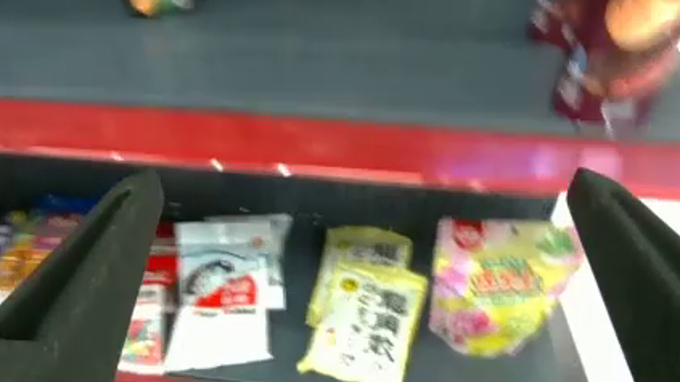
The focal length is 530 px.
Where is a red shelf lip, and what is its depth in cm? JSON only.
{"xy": [156, 135], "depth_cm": 38.7}
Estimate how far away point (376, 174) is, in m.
0.376
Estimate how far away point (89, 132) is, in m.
0.394
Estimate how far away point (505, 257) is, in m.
0.625
